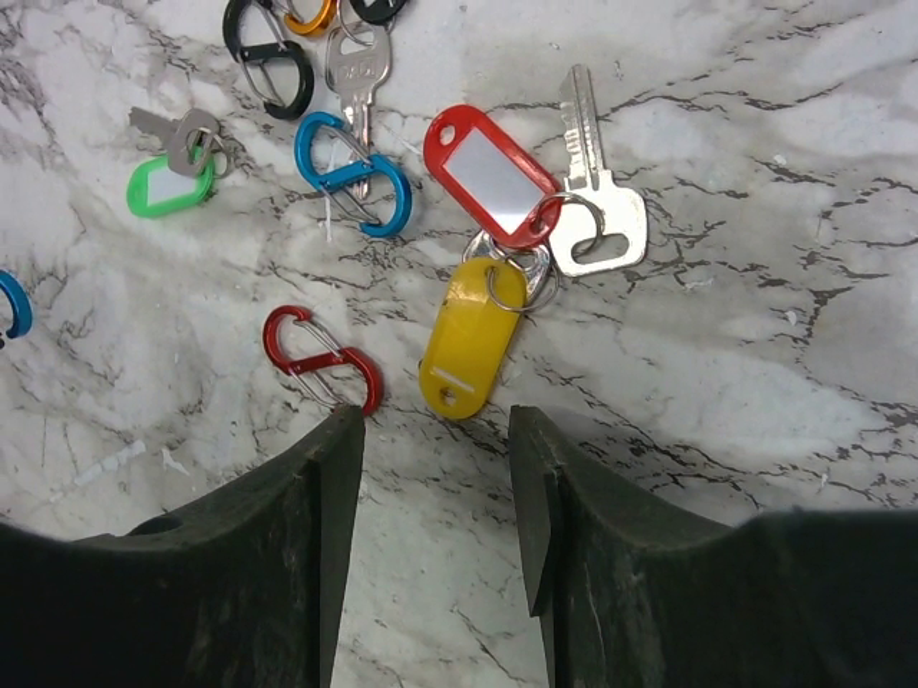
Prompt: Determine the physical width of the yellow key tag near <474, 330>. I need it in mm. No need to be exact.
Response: 21

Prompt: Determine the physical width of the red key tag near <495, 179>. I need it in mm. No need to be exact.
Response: 22

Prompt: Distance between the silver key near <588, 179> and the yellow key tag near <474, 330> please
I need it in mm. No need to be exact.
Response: 49

